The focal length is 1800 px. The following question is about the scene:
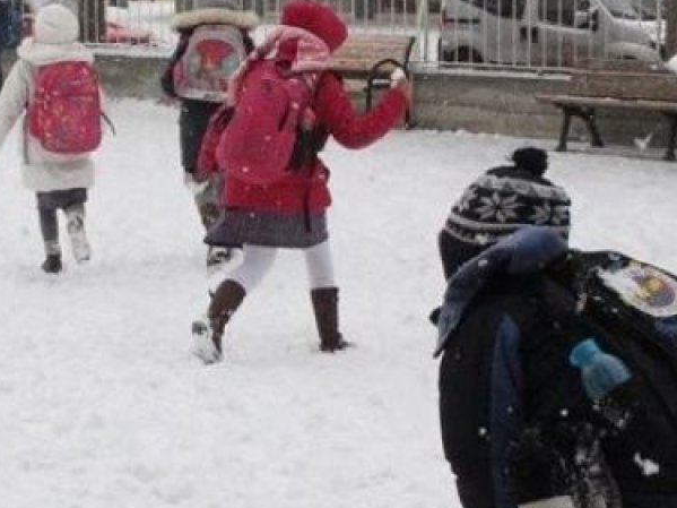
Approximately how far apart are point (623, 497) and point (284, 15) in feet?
17.1

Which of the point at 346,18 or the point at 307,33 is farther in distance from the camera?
the point at 346,18

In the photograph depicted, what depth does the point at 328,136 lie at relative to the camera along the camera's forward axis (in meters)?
8.39

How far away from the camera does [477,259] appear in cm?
344

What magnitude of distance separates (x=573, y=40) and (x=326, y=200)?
29.1 ft

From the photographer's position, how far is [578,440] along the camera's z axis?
11.1ft

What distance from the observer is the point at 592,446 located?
3.40 metres

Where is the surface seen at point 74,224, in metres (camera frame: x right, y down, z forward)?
(-1.57, -0.17, 10.66)

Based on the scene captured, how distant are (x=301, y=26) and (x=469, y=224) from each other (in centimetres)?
489

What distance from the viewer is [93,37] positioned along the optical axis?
2073 cm

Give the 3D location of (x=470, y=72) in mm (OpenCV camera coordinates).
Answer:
(1265, -1737, 17443)

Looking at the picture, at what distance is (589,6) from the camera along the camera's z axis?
665 inches

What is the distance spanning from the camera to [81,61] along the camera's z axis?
10392 mm

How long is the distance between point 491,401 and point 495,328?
5.3 inches

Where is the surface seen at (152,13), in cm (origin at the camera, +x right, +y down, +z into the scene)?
(-212, -275, 2043)

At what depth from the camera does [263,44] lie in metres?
8.43

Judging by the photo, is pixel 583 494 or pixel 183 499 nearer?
pixel 583 494

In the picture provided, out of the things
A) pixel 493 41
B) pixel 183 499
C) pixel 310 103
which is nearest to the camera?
pixel 183 499

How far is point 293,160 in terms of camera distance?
8.33 metres

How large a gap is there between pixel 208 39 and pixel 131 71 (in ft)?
30.3

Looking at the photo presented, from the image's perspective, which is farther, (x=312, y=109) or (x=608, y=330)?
(x=312, y=109)

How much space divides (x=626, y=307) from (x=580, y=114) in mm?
12964

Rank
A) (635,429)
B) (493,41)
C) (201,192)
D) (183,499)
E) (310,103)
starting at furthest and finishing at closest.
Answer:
1. (493,41)
2. (201,192)
3. (310,103)
4. (183,499)
5. (635,429)
